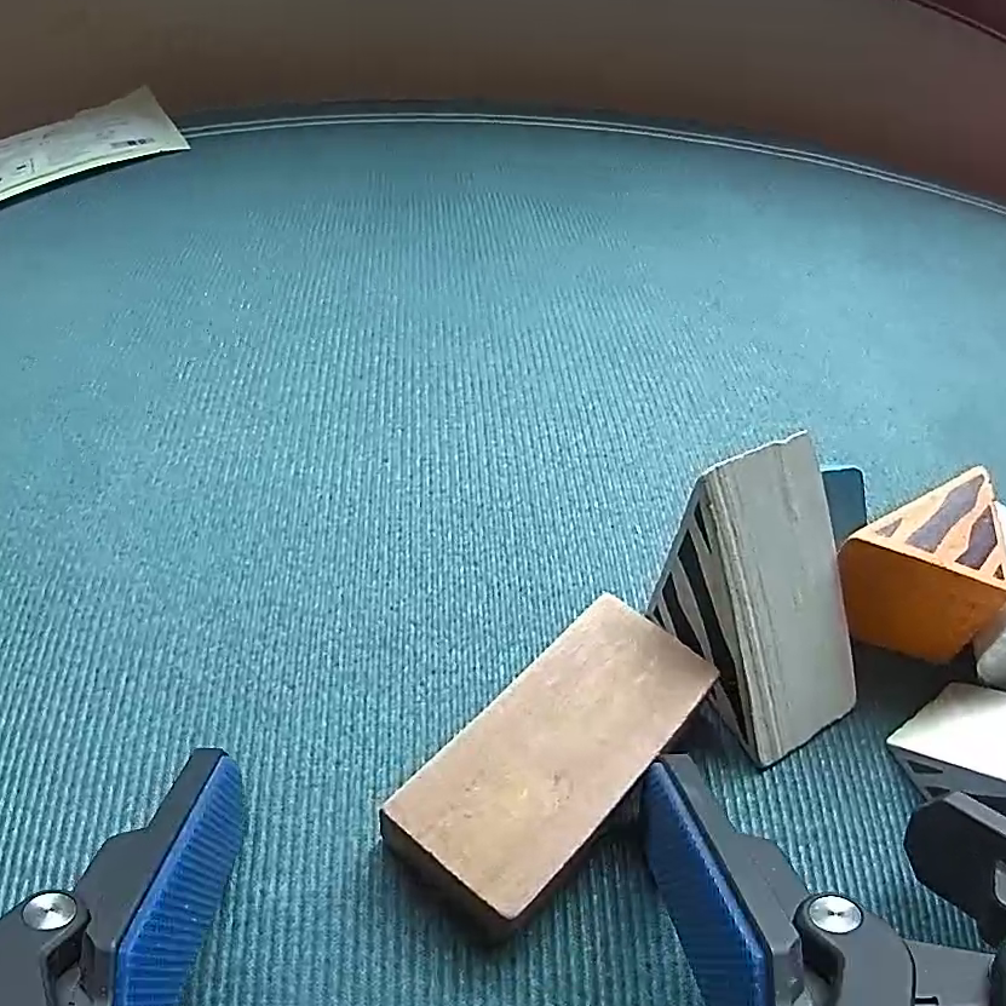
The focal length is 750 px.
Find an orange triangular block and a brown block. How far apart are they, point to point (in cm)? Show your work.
Orange triangular block: pixel (923, 574), depth ≈ 12.5 cm
Brown block: pixel (493, 820), depth ≈ 10.9 cm
Offset in the image plane ≈ 9.5 cm
Depth offset = 12.5 - 10.9 = 1.6 cm
Straight-line distance = √(offset in the image plane² + depth offset²) = √(9.5² + 1.6²) = 9.6 cm
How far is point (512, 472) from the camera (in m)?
0.17
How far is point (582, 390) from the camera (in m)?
0.20
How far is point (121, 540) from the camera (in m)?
0.16
